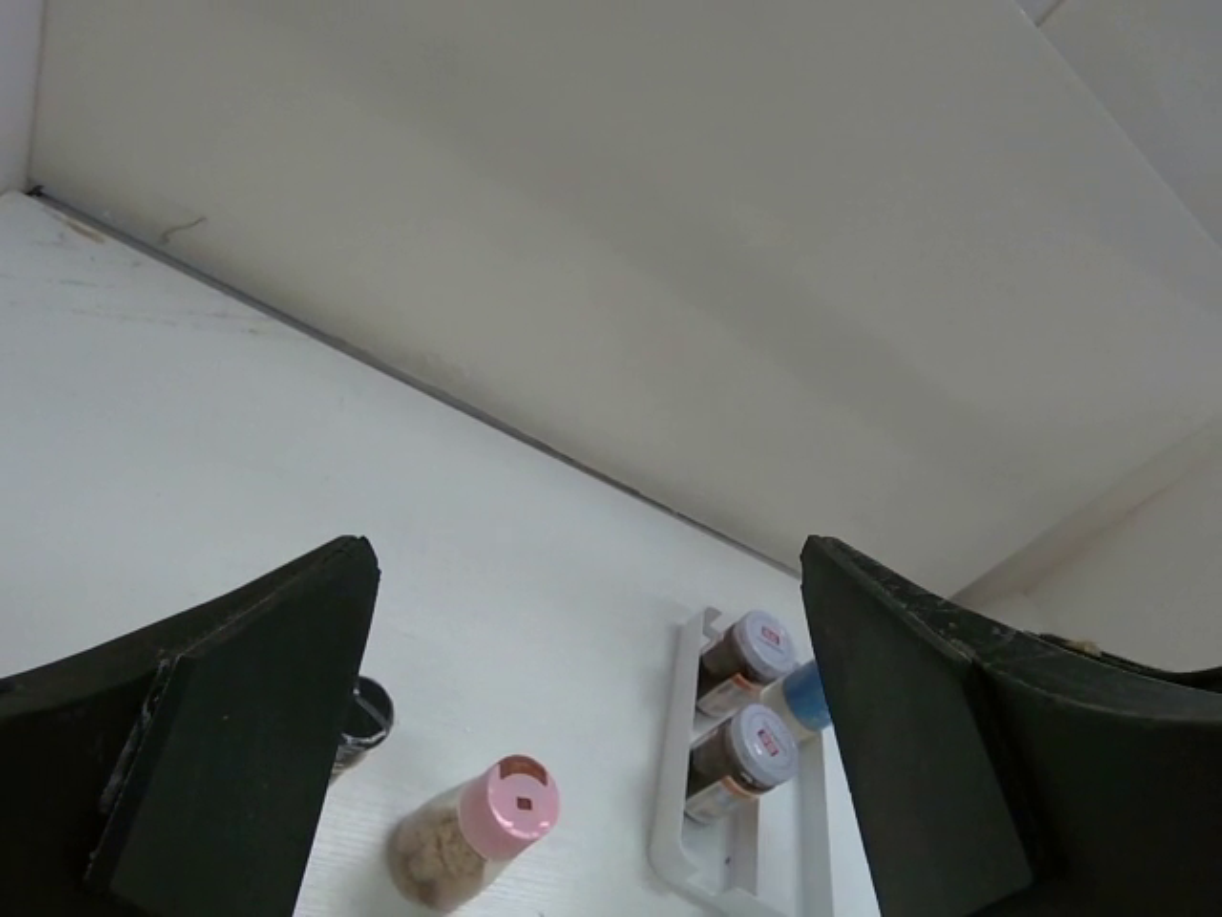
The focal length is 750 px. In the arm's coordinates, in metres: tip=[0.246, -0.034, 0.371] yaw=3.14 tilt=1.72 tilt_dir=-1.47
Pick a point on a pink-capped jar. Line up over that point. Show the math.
Pink-capped jar: pixel (451, 849)
Where the gripper would land: below the picture
Offset right in the picture ≈ 0.116 m
Offset up in the picture ≈ 0.076 m
Picture right, in the arm's axes = (cos(yaw), sin(yaw)) = (cos(3.14), sin(3.14)) = (-1.000, 0.002)
Picture up, in the arm's axes = (-sin(yaw), cos(yaw)) = (-0.002, -1.000)
Move = offset right × picture right + offset up × picture up = 0.116 × (-1.000, 0.002) + 0.076 × (-0.002, -1.000) = (-0.116, -0.076) m
Target = tip + move = (0.246, -0.034) + (-0.116, -0.076) = (0.130, -0.110) m
Distance to move = √((-0.116)² + (-0.076)²) = 0.139 m
Lined up before the move (within 0.02 m)? 0.139 ≥ 0.02, so no
